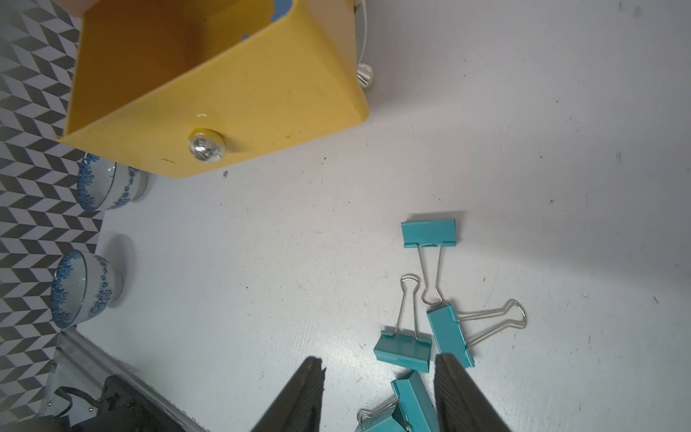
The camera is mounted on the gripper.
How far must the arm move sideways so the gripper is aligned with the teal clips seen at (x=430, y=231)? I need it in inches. About 2.6 inches right, I think.
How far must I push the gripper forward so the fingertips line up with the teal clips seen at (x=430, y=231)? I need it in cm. 13.5 centimetres from the fingertips.
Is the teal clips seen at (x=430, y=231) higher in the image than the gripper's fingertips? Yes.
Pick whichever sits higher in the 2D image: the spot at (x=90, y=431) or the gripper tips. In the 2D image, the gripper tips appear higher than the spot at (x=90, y=431).
